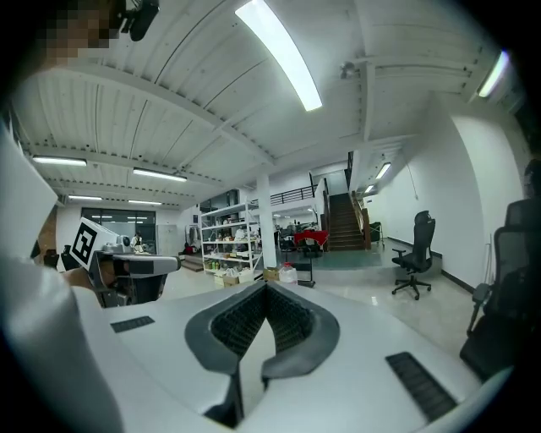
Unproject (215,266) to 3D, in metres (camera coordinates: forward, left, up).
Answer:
(3.405, 1.507, -1.383)

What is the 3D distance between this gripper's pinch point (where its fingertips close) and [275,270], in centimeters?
276.2

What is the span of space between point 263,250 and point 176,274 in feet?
10.289

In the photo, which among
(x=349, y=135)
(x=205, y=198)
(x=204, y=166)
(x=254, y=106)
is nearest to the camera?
(x=254, y=106)

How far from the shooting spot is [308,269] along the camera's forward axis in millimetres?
2138

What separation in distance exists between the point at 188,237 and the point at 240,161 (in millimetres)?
5123

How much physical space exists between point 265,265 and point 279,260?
1.217 m

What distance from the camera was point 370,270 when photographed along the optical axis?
6.149 ft

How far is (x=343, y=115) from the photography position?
5.041 feet

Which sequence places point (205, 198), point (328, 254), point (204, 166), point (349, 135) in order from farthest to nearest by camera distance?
point (205, 198) → point (328, 254) → point (204, 166) → point (349, 135)

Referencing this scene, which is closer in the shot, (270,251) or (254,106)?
(254,106)

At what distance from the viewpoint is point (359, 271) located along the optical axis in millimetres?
1983

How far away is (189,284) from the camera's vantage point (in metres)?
2.720

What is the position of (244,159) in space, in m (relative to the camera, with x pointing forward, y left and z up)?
(2.779, 0.549, 1.375)

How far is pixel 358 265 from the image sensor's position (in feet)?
7.385

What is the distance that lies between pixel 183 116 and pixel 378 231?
17.801 ft

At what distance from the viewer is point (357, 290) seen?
1.751 meters

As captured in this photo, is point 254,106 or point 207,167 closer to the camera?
point 254,106

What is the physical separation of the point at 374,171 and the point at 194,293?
6.281 meters

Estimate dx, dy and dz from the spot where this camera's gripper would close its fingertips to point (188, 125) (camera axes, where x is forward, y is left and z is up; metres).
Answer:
(1.407, 1.226, 1.485)

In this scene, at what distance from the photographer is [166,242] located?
4914mm

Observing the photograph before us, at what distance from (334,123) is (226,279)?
11.906ft

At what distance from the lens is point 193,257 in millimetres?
5007

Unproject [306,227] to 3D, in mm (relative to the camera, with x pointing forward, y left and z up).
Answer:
(3765, -1147, -252)

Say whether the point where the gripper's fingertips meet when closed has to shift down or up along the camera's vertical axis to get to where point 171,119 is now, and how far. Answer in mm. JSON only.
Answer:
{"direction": "up", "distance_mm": 1492}

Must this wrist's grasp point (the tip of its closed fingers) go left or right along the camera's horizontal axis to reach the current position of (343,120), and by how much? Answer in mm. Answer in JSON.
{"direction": "right", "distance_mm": 1263}

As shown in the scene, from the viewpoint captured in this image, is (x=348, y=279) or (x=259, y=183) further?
(x=259, y=183)
